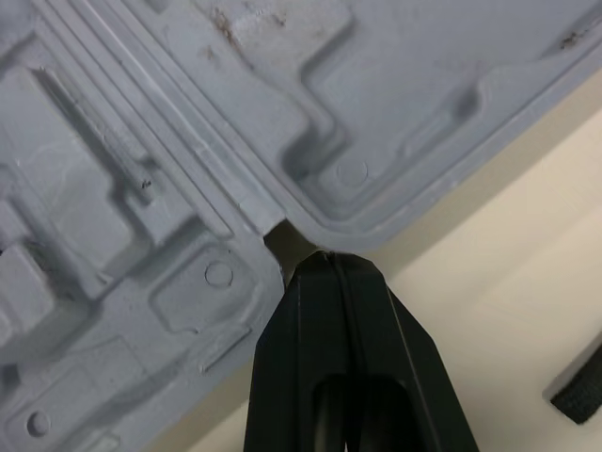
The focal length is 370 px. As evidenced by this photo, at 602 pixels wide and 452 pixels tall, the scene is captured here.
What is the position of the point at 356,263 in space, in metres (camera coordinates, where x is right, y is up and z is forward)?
(0.013, -0.008, 0.088)

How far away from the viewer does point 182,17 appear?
0.313 ft

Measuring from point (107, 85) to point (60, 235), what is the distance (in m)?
0.045

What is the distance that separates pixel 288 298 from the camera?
0.264 ft

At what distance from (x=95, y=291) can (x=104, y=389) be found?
2.9 cm

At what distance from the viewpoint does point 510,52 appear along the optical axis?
0.096 meters

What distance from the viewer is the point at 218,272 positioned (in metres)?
0.103

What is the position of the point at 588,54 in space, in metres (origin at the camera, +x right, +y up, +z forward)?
(0.062, 0.039, 0.078)

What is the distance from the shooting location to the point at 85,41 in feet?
0.317

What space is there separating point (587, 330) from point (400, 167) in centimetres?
6.6

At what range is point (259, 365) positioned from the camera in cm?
6.4

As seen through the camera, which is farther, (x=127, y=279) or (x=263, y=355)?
(x=127, y=279)

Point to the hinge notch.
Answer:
(274,231)

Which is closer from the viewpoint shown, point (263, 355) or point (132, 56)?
point (263, 355)

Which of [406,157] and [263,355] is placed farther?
[406,157]

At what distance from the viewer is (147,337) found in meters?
0.105

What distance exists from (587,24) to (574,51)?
0.078ft

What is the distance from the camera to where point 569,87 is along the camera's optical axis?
78 mm
